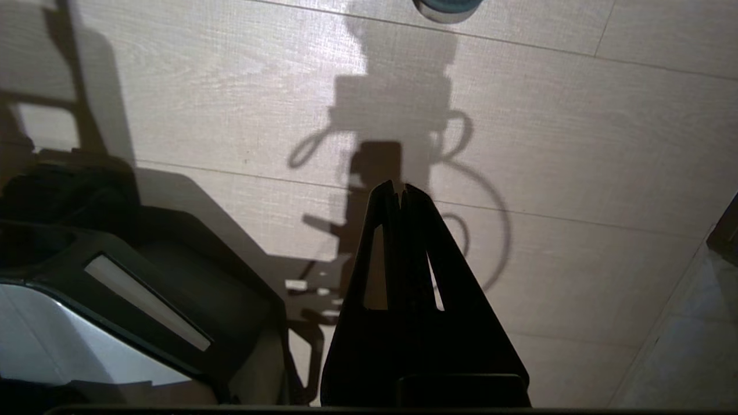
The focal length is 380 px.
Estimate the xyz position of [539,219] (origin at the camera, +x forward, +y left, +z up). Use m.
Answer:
(0.494, -0.225, -0.016)

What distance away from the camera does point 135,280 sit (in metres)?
0.301

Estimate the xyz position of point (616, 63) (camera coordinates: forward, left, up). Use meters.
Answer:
(0.413, -0.276, 0.161)

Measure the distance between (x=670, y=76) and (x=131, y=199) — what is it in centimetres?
66.7

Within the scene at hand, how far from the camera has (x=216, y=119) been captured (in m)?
0.439

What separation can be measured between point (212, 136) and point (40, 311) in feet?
0.835

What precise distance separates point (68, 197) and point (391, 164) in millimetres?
346

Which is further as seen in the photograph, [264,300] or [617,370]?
[617,370]

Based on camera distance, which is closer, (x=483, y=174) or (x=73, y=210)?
(x=73, y=210)

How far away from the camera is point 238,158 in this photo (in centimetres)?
45.9

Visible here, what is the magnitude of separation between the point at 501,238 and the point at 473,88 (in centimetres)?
20.3

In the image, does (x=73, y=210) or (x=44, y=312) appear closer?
(x=44, y=312)

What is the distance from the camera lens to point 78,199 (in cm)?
38.7

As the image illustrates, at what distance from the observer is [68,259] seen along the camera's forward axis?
0.879 feet

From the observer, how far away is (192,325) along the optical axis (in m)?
0.323

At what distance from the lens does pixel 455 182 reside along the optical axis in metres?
0.472

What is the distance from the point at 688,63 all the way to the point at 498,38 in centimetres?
21.8

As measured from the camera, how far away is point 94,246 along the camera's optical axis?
0.290 m

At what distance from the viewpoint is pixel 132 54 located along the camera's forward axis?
1.345 ft

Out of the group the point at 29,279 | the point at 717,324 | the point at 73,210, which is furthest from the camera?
the point at 717,324

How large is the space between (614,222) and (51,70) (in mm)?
709

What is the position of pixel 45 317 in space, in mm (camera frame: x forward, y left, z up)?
(251, 218, -74)

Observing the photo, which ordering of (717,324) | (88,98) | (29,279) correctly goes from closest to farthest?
(29,279), (88,98), (717,324)
